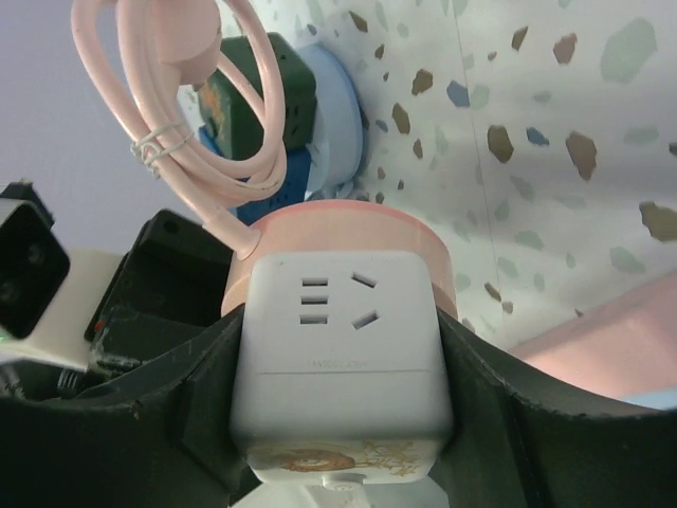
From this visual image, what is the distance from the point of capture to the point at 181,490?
7.9 centimetres

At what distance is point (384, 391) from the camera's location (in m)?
0.104

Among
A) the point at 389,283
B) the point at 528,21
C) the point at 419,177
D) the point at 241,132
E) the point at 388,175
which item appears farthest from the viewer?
the point at 388,175

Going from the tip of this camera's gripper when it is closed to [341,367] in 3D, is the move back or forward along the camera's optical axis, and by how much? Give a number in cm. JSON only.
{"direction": "back", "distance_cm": 4.2}

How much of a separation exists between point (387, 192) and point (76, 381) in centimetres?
22.0

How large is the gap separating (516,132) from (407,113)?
0.243 ft

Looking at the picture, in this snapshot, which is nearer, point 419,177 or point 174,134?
point 174,134

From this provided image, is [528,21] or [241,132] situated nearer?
[528,21]

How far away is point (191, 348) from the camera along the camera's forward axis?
3.88 inches

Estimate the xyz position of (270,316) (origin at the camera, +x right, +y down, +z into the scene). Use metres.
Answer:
(-0.021, 0.016, 0.116)

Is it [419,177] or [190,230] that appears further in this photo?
[419,177]

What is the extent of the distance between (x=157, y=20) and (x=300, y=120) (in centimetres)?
12.5

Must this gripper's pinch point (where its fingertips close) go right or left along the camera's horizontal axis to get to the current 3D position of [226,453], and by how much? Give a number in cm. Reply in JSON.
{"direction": "left", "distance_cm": 2.9}

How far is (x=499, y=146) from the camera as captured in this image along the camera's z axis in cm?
20.4

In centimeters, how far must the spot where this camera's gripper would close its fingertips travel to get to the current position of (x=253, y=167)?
7.0

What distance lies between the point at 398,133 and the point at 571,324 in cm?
14.8

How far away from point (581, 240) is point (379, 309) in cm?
12.7

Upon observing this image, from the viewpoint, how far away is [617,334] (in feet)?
0.493

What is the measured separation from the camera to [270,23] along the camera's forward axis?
0.322 m

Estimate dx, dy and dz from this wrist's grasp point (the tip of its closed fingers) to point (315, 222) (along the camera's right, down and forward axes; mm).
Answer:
(-10, -32, 3)

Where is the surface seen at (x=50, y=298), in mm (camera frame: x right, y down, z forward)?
(-127, 16, 176)

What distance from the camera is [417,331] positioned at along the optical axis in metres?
0.113

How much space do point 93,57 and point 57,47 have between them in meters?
0.634

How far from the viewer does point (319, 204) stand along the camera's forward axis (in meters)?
0.157

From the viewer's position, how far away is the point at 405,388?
10.4cm

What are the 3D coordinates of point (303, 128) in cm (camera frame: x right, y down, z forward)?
(-2.9, -8.7, 27.4)

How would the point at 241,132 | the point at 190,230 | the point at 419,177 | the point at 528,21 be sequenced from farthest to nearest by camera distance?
1. the point at 419,177
2. the point at 241,132
3. the point at 190,230
4. the point at 528,21
